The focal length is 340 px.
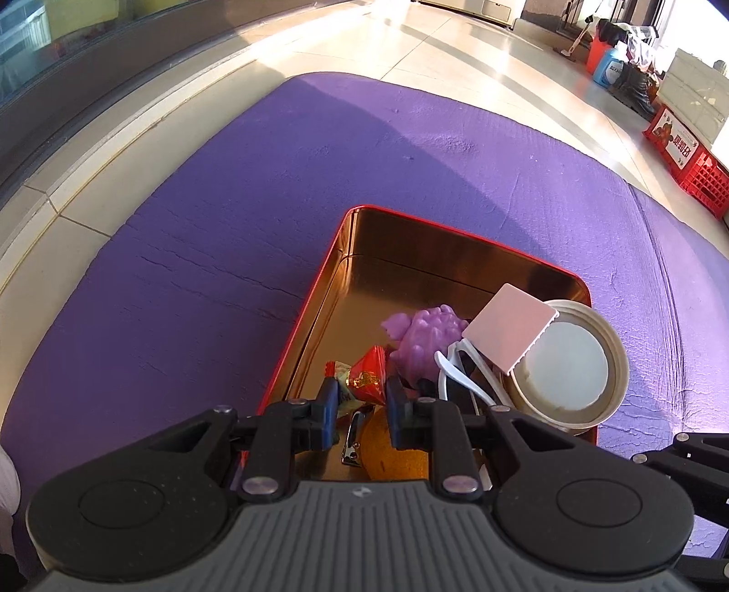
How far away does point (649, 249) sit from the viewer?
0.345 m

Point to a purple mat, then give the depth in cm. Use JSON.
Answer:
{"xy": [182, 273], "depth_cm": 25.0}

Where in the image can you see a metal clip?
(353,437)

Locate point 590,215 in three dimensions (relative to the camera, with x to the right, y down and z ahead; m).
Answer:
(0.294, -0.114, 0.356)

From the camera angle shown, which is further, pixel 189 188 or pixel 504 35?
pixel 504 35

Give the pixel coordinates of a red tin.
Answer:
(318, 291)

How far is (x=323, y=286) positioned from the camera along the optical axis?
20.6 cm

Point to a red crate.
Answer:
(684, 154)

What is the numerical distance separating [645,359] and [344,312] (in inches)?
11.91

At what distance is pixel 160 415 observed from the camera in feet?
0.625

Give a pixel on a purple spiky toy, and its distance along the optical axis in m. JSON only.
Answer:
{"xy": [423, 337], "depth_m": 0.183}

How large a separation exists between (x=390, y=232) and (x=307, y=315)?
0.292 feet

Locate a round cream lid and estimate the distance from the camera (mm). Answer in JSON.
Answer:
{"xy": [569, 364], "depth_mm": 157}

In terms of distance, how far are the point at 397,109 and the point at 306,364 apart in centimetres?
38.8

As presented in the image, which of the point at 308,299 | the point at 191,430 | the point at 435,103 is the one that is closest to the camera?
the point at 191,430

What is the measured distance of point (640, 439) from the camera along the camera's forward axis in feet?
0.685

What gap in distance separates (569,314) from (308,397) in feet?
0.546

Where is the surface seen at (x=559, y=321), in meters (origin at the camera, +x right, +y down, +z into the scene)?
(0.112, 0.010, 0.170)

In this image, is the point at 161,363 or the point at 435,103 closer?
the point at 161,363

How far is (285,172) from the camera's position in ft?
1.065

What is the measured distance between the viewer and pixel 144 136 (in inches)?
15.27

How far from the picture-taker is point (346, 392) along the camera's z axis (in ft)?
0.487

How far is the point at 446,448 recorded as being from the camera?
0.072 m
